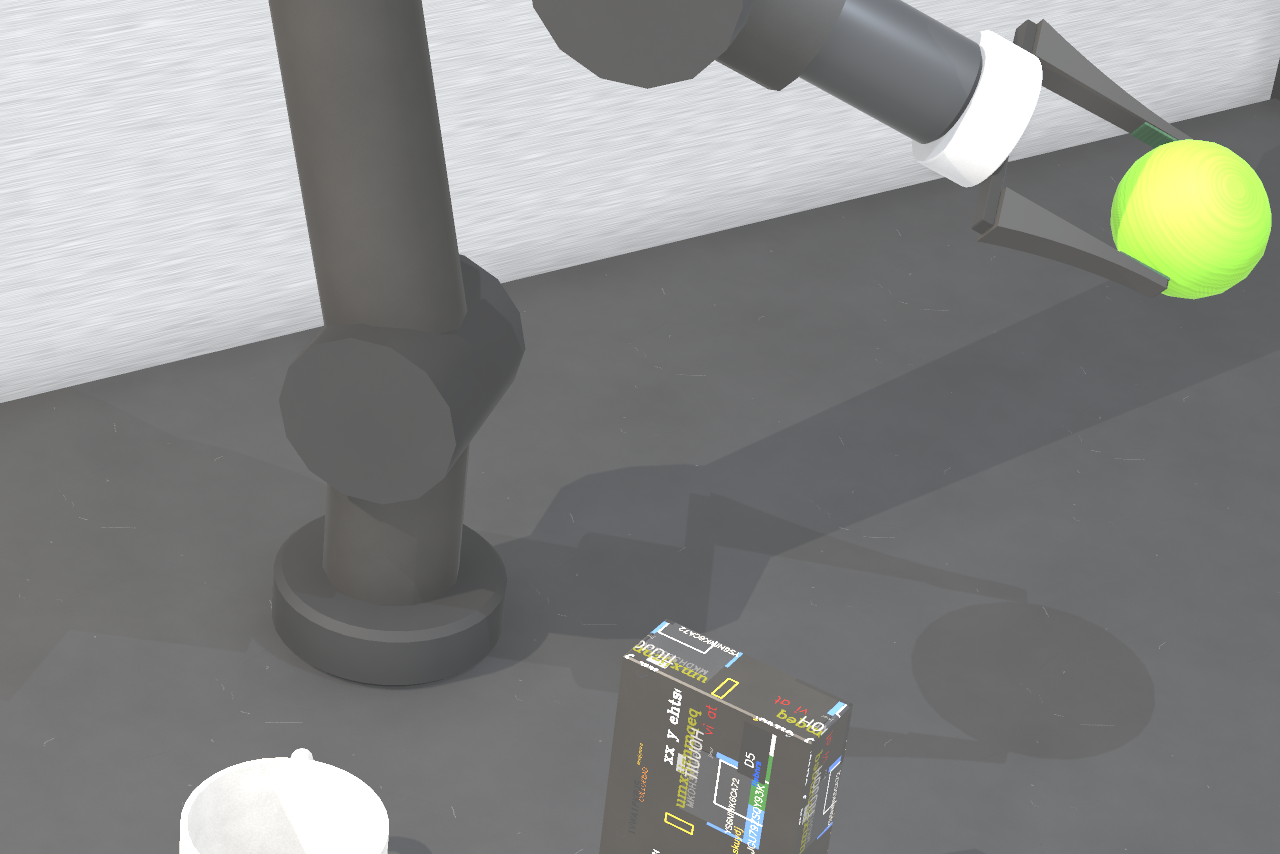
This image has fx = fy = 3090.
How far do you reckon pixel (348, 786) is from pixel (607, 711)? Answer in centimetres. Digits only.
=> 23
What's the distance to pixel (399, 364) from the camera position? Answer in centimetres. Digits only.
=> 147
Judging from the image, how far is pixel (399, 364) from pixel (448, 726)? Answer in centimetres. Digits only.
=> 20
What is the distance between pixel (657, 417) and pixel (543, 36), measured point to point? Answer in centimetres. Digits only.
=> 24
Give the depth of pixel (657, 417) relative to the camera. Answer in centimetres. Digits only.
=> 181
